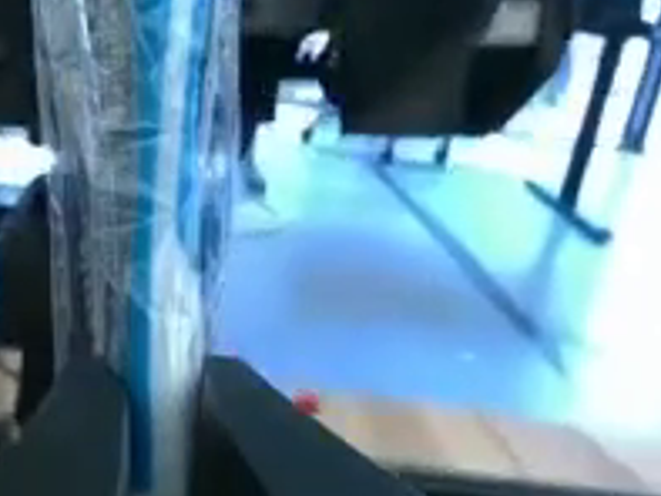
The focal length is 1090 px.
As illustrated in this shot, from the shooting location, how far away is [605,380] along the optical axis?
300.0cm

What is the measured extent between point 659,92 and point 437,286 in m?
1.90

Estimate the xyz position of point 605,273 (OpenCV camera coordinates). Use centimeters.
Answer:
(86.0, 7.9, 384.8)

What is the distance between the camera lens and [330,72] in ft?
0.83

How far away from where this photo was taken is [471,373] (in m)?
2.86

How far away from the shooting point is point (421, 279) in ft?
11.12

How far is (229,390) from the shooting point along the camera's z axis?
9.7 cm

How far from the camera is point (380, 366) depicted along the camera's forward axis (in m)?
2.79

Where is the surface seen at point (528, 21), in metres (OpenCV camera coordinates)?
(0.043, -0.052, 0.265)

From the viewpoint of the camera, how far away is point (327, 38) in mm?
252

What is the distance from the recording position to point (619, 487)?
24.08 inches

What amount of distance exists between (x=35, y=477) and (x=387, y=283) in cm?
323.4

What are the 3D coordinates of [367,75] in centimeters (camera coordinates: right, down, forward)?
(0.7, -3.8, 24.5)

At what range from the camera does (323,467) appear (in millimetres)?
83
